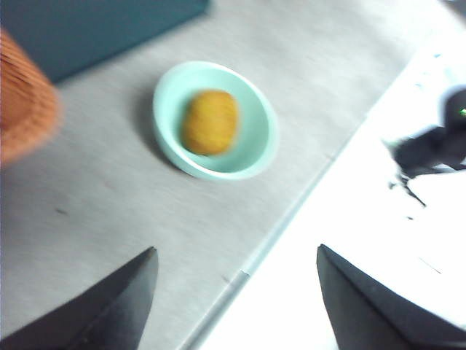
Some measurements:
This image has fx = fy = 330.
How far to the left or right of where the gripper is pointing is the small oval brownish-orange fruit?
Left by 27 mm.
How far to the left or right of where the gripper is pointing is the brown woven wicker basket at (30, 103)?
Left by 148 mm.
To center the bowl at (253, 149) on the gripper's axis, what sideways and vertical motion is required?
Right by 14 mm; down by 23 mm.
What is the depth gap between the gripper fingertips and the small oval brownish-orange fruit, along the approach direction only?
209 mm.
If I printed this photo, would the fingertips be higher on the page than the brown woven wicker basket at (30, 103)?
No.
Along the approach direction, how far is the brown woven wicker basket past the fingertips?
133 mm.
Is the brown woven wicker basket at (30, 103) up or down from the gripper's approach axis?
Up.
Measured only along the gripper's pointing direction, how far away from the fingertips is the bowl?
222 mm.
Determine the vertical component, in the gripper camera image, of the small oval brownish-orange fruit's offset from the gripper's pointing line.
Up by 8 mm.
